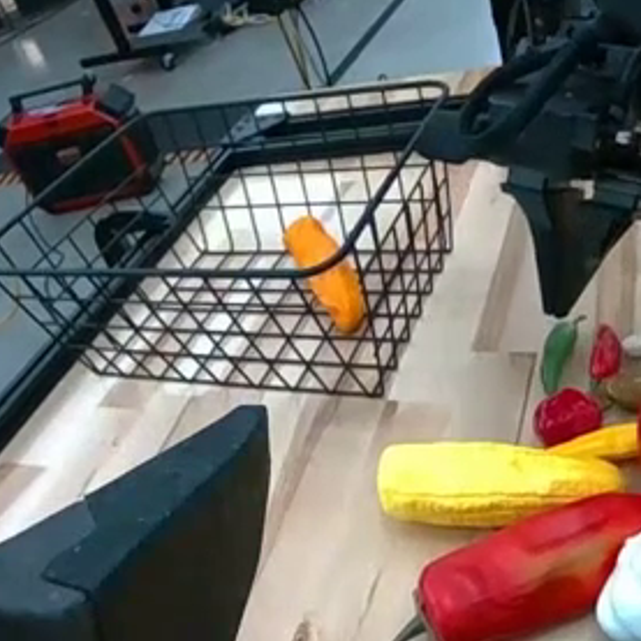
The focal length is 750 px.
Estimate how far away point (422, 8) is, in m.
3.665
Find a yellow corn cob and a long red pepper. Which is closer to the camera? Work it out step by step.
Yellow corn cob: at (454, 484), depth: about 36.0 cm
Long red pepper: at (517, 584), depth: about 31.6 cm
Comparison: 31.6 < 36.0
Closer to the camera: long red pepper
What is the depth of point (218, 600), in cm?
8.5
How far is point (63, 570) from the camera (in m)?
0.061
